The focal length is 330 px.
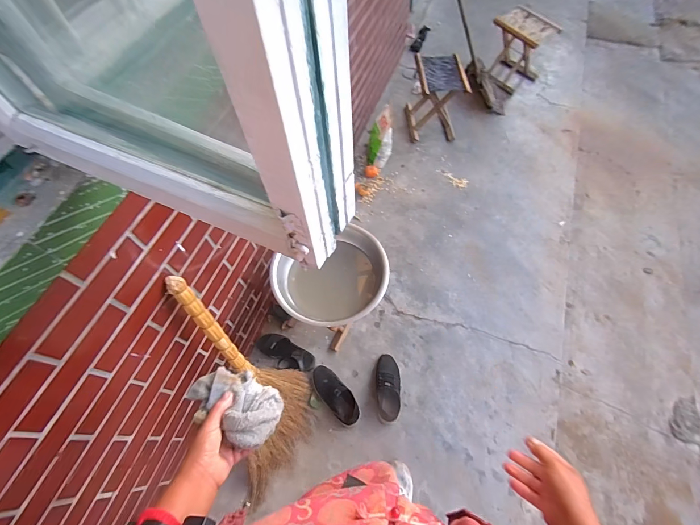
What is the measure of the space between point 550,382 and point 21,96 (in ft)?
5.538

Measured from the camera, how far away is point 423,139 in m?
2.007

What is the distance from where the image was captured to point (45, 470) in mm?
631

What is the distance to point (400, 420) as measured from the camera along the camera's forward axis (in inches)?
50.62

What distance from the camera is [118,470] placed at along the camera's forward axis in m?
0.825

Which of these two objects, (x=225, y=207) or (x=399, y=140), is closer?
(x=225, y=207)

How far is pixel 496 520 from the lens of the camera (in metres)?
1.120

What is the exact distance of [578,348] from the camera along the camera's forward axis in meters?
1.620

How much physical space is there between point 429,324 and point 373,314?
250 mm

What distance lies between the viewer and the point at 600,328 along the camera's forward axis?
1.647 metres

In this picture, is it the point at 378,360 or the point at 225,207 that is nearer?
the point at 225,207

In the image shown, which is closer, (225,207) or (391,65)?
(225,207)

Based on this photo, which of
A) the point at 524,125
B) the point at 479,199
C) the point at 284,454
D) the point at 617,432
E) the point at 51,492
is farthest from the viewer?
the point at 524,125

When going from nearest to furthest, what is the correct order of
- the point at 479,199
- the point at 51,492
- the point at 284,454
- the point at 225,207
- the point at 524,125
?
the point at 225,207 < the point at 51,492 < the point at 284,454 < the point at 479,199 < the point at 524,125

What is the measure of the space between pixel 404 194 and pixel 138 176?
1.534 metres

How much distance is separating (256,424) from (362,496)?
215mm

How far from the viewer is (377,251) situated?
111.3 cm

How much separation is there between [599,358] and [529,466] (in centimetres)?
141.8

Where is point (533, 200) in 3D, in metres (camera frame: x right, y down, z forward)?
(0.998, -0.339, 1.817)

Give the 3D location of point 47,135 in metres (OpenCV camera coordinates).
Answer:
(-0.404, -0.170, 0.446)

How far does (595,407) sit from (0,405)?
1.887 meters

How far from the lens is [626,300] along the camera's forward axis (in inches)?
66.99

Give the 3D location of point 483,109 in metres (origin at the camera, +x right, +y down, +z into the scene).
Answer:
(0.866, -0.995, 2.168)
